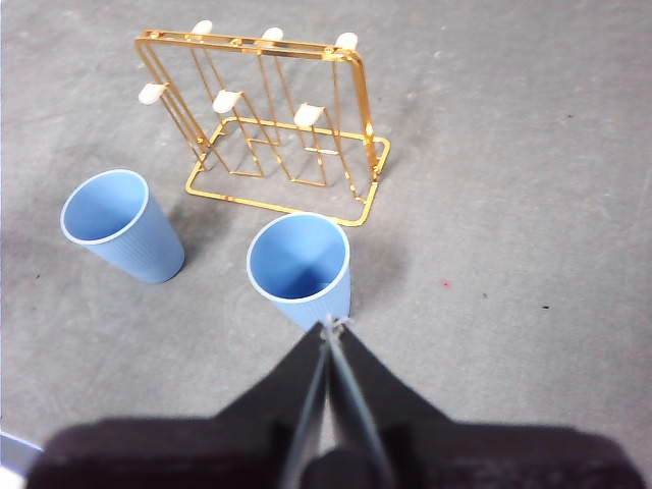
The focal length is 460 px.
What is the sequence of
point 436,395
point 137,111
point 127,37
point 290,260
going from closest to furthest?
1. point 436,395
2. point 290,260
3. point 137,111
4. point 127,37

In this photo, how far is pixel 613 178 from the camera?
47.7cm

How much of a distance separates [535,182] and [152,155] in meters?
0.47

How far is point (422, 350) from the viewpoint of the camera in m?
0.42

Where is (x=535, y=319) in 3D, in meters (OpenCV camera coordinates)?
(0.182, 0.069, 0.416)

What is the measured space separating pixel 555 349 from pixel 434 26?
46.9 cm

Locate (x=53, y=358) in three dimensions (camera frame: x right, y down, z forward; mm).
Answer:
(-284, 117, 467)

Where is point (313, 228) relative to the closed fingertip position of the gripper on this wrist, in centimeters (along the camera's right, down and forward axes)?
(-1.8, -3.8, 26.6)

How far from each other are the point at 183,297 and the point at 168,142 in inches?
9.33

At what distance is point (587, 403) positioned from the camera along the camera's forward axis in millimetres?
375

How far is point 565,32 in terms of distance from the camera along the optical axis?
601mm

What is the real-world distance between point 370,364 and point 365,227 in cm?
39.6

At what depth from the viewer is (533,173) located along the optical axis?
1.627ft

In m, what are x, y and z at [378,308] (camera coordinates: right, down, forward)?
(0.043, 0.063, 0.446)

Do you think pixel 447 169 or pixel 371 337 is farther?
pixel 447 169

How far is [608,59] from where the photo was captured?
56.4cm

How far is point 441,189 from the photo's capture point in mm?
503

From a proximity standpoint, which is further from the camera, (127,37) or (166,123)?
(127,37)

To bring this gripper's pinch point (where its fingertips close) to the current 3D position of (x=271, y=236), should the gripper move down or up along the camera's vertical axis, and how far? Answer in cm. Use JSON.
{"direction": "up", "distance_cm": 3.1}

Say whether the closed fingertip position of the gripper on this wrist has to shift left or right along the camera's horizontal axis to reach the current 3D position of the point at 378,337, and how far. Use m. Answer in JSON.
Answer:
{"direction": "right", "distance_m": 0.042}

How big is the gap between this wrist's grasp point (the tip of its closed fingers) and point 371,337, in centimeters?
30.7

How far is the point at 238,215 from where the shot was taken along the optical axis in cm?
53.0

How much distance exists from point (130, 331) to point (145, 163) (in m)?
0.23

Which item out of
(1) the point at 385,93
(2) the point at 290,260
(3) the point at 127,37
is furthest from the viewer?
(3) the point at 127,37

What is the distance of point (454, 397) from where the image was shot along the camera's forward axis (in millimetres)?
393

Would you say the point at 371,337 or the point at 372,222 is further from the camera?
the point at 372,222

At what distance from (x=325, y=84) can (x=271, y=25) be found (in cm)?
17.3
